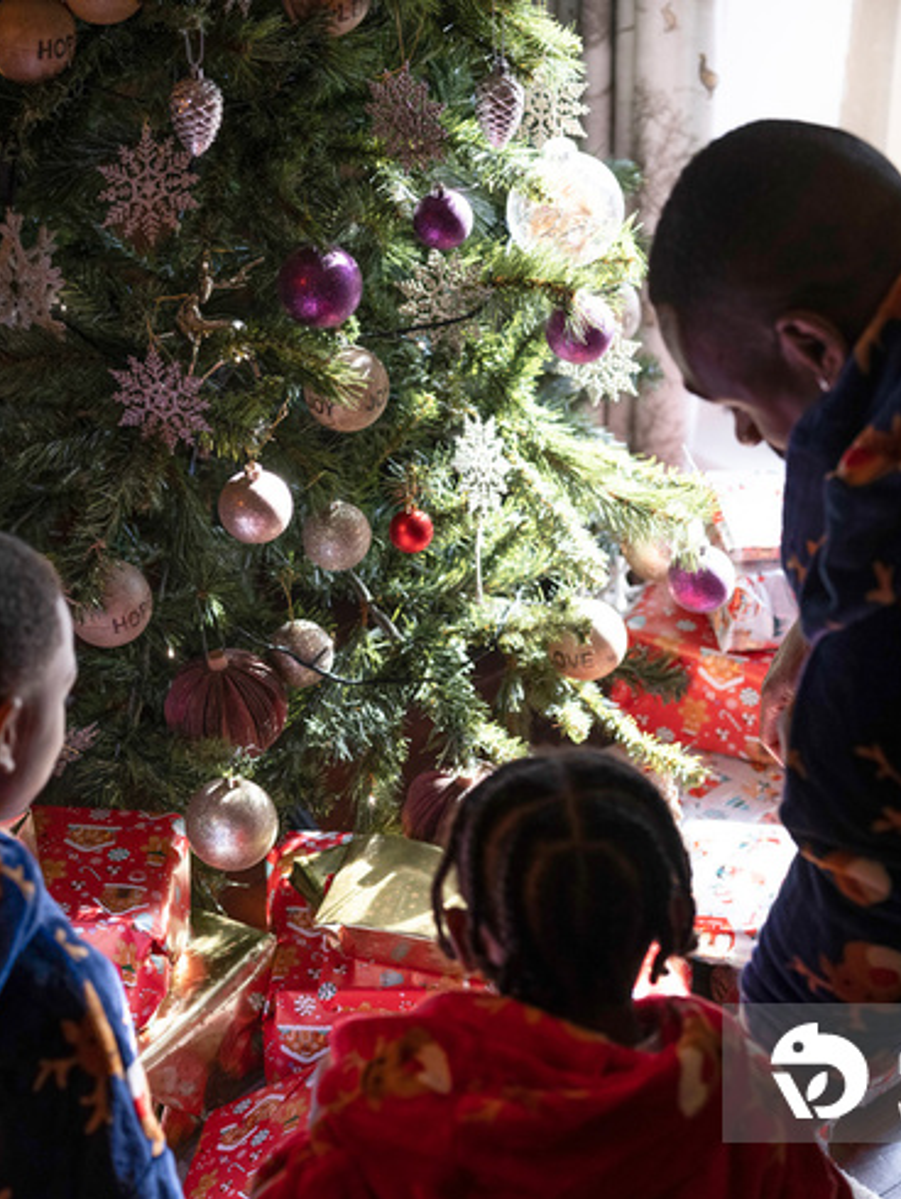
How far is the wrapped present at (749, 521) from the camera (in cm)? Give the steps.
Opposite edges: (744, 469), (744, 562)
Real size ≈ 15.1 cm
Apparent size = 562 − 469 = 93 px
Focal length ≈ 1460 px
Distance from the camera = focal length × real size ÷ apparent size = 1460 × 15.1 ÷ 93 = 237.1 cm
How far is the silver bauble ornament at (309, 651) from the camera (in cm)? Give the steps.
Opposite edges: (302, 619), (302, 688)
Real size ≈ 9.0 cm
Apparent size = 688 − 619 = 69 px
Distance from the camera = focal length × real size ÷ apparent size = 1460 × 9.0 ÷ 69 = 190.4 cm
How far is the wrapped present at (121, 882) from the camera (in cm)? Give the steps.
Opposite edges: (44, 880), (191, 880)
Real size ≈ 18.5 cm
Apparent size = 191 − 44 = 147 px
Distance from the camera = focal length × real size ÷ apparent size = 1460 × 18.5 ÷ 147 = 183.7 cm
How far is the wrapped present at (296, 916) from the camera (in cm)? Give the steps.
Opposite edges: (313, 831), (283, 990)
Real size ≈ 21.2 cm
Apparent size = √((313 − 283)² + (990 − 831)²) = 162 px
Distance from the camera = focal length × real size ÷ apparent size = 1460 × 21.2 ÷ 162 = 191.1 cm
